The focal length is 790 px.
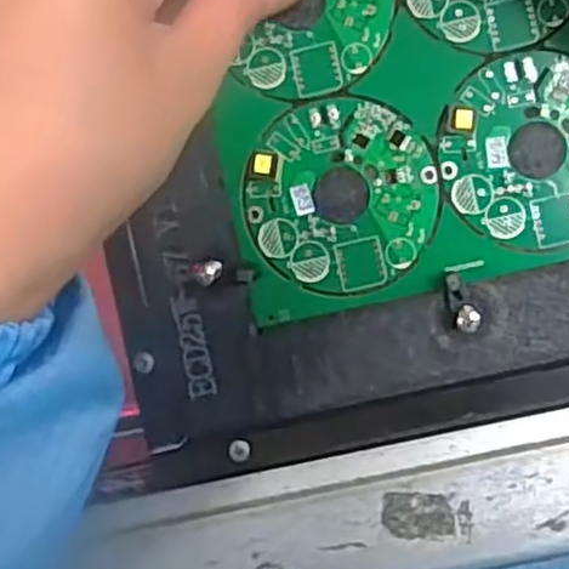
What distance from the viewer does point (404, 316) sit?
269mm

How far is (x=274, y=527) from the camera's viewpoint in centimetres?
27.4

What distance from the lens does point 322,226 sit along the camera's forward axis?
0.271 metres

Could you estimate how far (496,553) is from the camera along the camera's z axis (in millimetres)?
261

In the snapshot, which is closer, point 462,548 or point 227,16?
point 227,16

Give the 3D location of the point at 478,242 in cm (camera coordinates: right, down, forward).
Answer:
(6.6, -1.4, 26.2)

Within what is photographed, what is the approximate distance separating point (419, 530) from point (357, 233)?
101mm

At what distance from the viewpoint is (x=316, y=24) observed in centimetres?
26.4

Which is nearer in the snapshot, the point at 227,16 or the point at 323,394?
the point at 227,16

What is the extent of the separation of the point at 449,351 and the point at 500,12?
11.7 cm

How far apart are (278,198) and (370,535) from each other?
0.117 metres

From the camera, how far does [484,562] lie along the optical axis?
26.4 centimetres

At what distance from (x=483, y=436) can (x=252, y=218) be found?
0.353 ft

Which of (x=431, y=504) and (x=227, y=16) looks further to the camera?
(x=431, y=504)

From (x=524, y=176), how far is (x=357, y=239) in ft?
0.200

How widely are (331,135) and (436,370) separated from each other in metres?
0.088

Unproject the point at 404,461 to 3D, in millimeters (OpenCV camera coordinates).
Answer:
(41, 59, 269)

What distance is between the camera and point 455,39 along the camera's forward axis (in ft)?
0.840

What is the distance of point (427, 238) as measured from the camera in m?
0.265

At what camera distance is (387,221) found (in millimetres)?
267

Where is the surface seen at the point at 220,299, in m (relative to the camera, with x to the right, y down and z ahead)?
(-0.022, 0.005, 0.280)
